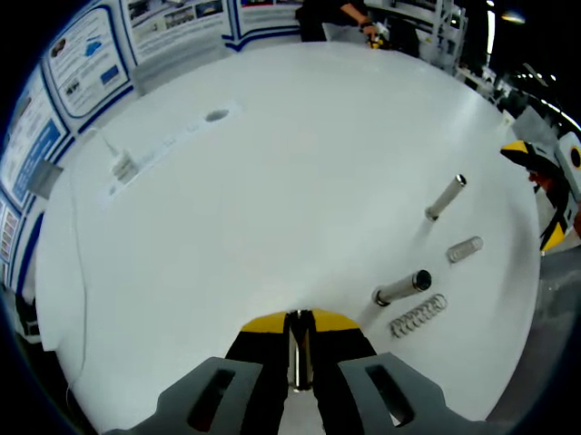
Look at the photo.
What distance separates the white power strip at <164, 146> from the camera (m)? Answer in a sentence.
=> Relative to the camera, the white power strip at <164, 146> sits at a depth of 0.236m.
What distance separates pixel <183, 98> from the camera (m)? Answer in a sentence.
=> Relative to the camera, pixel <183, 98> sits at a depth of 0.338m.
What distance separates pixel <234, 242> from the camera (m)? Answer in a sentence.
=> Relative to the camera, pixel <234, 242> sits at a depth of 0.156m.
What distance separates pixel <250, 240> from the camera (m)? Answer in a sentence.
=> Relative to the camera, pixel <250, 240> sits at a depth of 0.156m.
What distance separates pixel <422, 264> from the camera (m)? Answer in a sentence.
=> Relative to the camera, pixel <422, 264> sits at a depth of 0.139m.
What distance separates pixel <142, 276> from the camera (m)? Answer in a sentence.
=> Relative to the camera, pixel <142, 276> sits at a depth of 0.139m.
